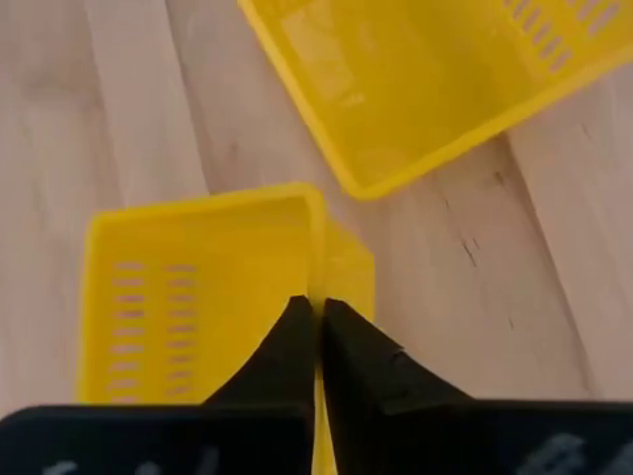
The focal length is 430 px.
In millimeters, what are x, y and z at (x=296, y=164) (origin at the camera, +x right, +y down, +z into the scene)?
(-10, -35, 203)

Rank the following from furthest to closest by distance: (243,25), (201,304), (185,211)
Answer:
(243,25), (201,304), (185,211)

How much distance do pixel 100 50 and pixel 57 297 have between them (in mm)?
135

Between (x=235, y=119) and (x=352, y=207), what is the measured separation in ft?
0.24

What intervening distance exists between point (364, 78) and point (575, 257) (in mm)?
119

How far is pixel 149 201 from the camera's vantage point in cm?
20.9

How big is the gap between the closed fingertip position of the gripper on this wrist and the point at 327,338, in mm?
24

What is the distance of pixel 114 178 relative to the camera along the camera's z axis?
21.3 centimetres

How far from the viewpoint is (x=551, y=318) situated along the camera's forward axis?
0.602 feet

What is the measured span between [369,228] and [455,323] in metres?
0.05

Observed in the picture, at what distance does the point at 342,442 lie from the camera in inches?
3.12

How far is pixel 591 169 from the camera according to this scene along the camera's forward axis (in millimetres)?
188

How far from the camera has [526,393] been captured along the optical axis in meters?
0.18

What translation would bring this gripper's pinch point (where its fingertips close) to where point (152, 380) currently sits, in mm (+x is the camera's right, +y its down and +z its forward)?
(-60, 32, 39)

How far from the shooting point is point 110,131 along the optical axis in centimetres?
21.7

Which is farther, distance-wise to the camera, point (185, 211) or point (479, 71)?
point (479, 71)

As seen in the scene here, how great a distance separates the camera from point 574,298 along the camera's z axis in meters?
0.18

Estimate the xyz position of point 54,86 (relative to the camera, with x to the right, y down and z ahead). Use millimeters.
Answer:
(-145, -84, 224)

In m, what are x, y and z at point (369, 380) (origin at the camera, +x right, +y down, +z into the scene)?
(0.008, 0.022, 0.065)

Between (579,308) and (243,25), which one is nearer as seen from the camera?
(579,308)

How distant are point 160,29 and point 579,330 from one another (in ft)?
0.80

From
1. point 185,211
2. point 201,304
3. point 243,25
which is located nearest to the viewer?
point 185,211

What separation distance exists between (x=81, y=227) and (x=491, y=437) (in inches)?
8.82

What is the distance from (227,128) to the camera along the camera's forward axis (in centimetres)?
20.9

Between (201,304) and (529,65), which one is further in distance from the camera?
(529,65)

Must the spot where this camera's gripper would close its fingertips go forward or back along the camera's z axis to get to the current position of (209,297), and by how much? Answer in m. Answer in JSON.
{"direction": "forward", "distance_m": 0.058}

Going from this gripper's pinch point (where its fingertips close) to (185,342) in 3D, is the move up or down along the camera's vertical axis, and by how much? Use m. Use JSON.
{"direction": "down", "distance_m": 0.021}
